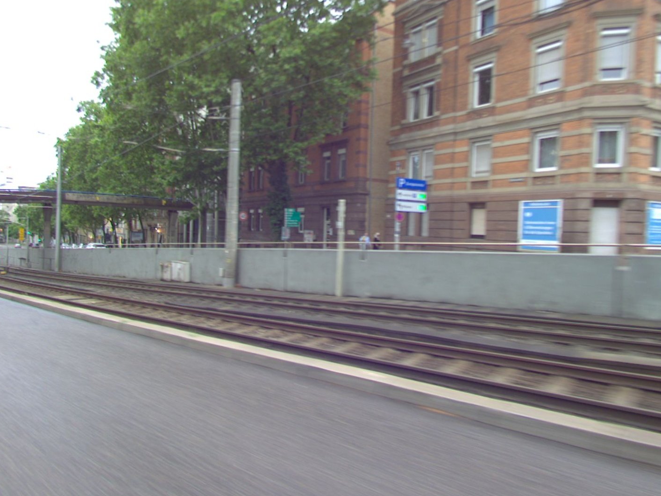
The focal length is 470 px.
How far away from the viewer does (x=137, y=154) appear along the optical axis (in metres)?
41.6

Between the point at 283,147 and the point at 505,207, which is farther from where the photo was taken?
the point at 283,147

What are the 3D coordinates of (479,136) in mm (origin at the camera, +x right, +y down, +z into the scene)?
(7320, -5330, 23147)

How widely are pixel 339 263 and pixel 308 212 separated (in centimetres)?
2151

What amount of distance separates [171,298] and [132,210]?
3469cm

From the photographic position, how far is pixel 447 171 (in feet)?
80.8

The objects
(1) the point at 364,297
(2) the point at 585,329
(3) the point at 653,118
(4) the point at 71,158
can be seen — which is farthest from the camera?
(4) the point at 71,158

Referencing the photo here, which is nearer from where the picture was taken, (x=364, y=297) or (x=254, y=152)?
(x=364, y=297)

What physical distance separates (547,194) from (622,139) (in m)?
3.31

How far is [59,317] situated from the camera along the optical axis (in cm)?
1032

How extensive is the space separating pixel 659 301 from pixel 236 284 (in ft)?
44.1

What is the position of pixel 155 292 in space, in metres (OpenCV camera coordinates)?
(-7.09, 1.75, 18.61)

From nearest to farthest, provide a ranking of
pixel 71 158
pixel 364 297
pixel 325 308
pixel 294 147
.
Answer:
pixel 325 308 < pixel 364 297 < pixel 294 147 < pixel 71 158

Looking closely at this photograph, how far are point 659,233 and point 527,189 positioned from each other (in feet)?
17.1

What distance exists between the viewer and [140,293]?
1682 centimetres

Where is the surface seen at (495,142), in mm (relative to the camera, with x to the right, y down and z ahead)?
(7841, -4879, 22432)

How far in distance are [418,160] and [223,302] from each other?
16.5 m

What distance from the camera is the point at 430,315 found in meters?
10.8

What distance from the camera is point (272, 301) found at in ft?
46.4

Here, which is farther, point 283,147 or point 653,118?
point 283,147

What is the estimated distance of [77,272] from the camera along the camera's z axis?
32609 millimetres

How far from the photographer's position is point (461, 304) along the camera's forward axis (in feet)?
39.5

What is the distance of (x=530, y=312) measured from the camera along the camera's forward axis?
1051 centimetres
